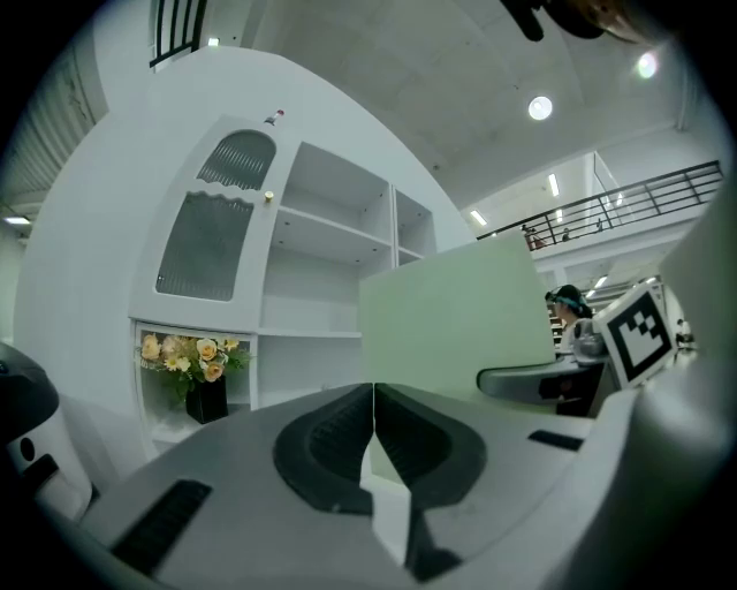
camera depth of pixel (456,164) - 345.2 centimeters.
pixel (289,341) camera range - 57.9 centimeters.
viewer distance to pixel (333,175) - 62.0 centimeters.
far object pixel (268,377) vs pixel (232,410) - Pixel (268,377).
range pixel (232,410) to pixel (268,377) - 16.3 centimeters.
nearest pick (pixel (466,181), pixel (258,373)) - Pixel (258,373).
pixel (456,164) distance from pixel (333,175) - 459.7 centimeters.
